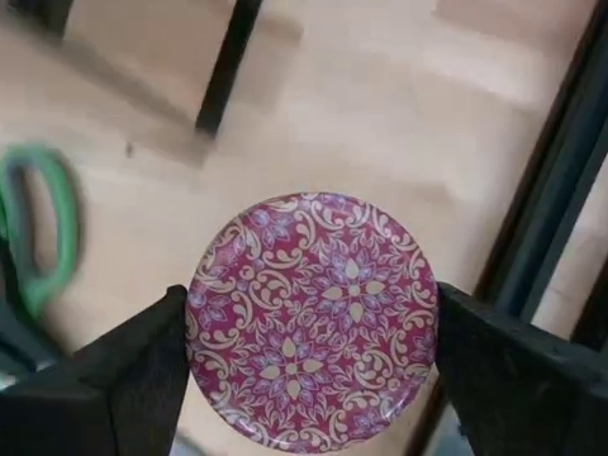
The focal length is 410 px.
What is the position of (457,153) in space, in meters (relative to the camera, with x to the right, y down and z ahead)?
(0.074, -0.036, 0.203)

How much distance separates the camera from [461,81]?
0.199 meters

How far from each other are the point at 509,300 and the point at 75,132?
8.77 inches

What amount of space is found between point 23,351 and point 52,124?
111 millimetres

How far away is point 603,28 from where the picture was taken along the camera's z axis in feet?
0.623

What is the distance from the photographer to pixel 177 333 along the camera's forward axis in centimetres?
8.3

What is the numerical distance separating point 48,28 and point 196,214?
0.113 meters

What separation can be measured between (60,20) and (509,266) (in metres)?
0.241

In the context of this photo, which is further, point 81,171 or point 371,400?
point 81,171

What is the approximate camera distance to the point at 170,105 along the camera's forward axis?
19.3 cm

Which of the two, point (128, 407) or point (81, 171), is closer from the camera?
point (128, 407)

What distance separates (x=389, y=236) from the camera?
93 millimetres

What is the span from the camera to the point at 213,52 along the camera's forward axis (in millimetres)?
191

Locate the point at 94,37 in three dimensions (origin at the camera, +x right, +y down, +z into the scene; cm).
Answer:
(-10.0, -9.1, 18.7)

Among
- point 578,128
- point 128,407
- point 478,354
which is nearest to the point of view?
point 128,407

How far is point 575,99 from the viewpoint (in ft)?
0.625

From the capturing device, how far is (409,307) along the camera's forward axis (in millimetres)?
94

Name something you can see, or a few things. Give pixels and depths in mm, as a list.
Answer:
- round lidded tin [309, 322]: 92 mm
